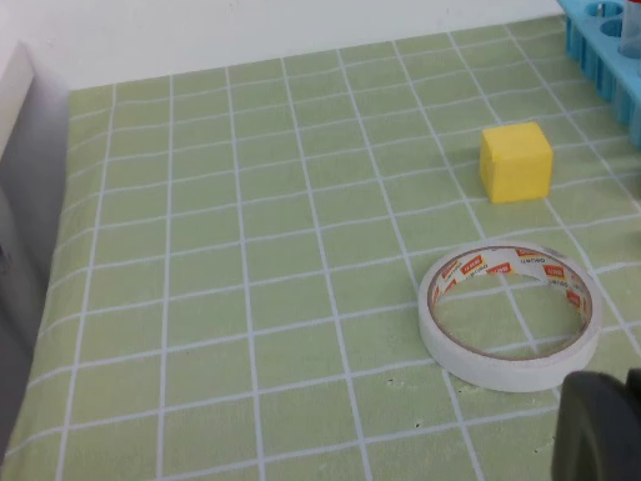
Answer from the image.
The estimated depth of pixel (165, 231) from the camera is 54.9 cm.
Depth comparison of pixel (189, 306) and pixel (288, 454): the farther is pixel (189, 306).
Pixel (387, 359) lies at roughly 43.3 cm from the camera.
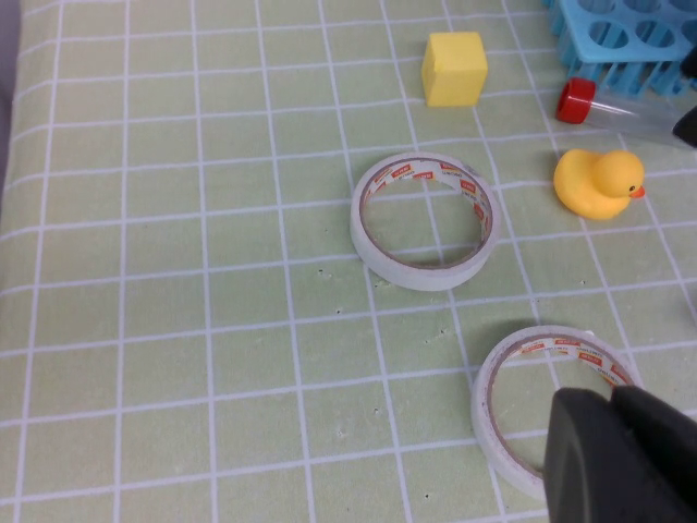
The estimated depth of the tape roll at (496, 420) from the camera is 39.5 cm.
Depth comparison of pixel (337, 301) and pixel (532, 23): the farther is pixel (532, 23).
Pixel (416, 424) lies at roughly 39.2 cm from the camera.
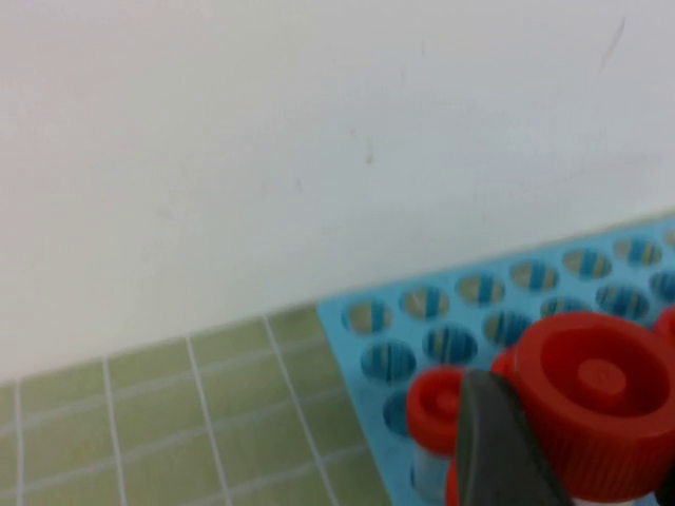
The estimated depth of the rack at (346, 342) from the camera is 32.8 cm.
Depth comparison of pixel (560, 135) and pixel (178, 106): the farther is pixel (560, 135).
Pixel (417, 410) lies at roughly 22.7 cm from the camera.
